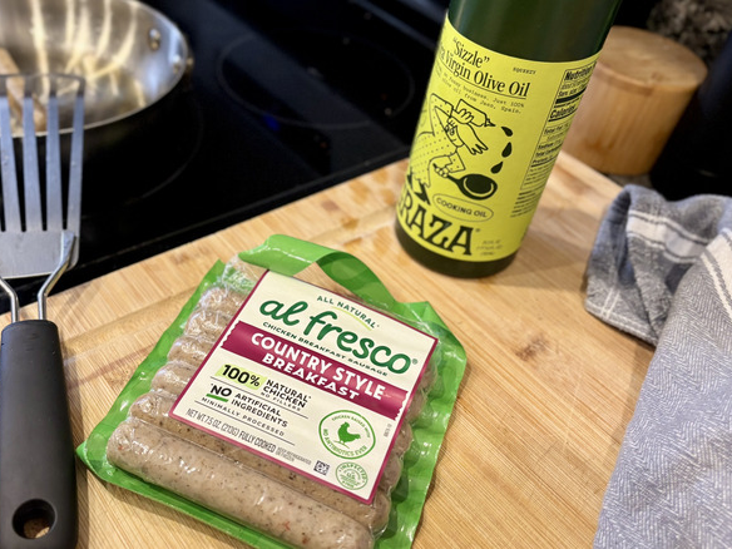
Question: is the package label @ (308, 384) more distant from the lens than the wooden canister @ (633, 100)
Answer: No.

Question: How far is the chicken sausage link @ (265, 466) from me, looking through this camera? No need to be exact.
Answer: About 40cm.

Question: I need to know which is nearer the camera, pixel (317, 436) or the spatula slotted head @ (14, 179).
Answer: Pixel (317, 436).

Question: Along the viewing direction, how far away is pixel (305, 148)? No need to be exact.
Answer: About 62cm.

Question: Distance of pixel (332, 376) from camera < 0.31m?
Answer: No.

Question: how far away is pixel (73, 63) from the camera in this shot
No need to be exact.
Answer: About 68cm.

